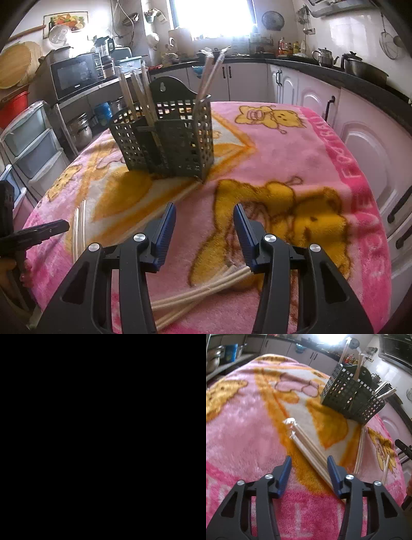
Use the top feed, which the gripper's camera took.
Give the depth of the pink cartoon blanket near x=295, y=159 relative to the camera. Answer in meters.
0.266 m
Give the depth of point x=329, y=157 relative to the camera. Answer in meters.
0.255 m
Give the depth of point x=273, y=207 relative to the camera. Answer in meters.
0.196 m
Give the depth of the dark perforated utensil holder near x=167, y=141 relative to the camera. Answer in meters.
0.229 m
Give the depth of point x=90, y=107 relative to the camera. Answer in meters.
1.138 m
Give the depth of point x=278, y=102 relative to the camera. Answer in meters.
1.107 m
